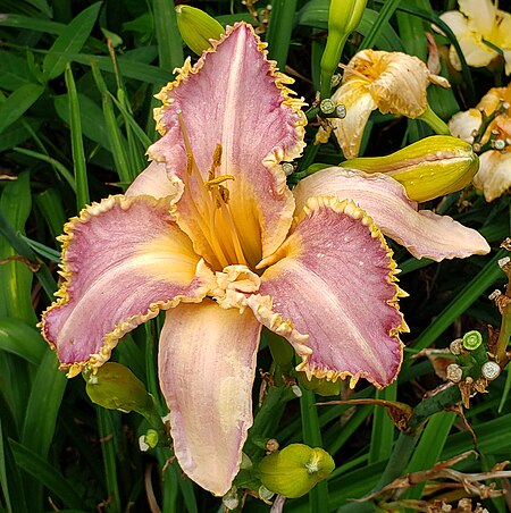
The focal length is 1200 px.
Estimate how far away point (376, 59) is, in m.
0.476
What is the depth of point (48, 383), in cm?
48.0
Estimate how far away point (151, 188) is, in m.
0.400
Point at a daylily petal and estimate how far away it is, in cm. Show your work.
Position in the image: (237, 136)
Edges: (226, 32), (249, 261)
Apparent size = sqrt((249 - 226)^2 + (261 - 32)^2) = 230 px
Real size: about 7.3 cm
Depth = focal length * real size / apparent size = 1200 * 7.3 / 230 = 38.1 cm
